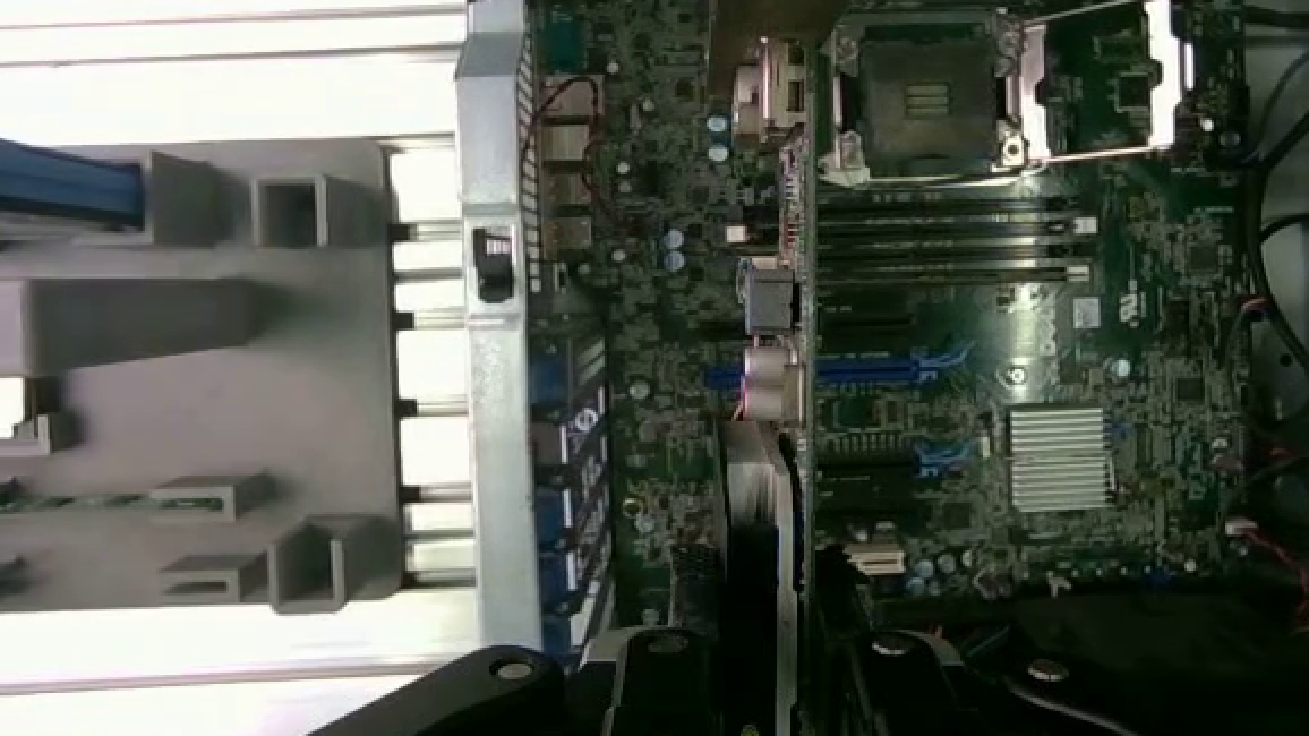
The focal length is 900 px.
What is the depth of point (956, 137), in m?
0.39
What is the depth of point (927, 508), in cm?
39.2
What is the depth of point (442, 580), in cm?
40.9
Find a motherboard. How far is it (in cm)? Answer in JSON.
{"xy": [1013, 327], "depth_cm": 39.1}
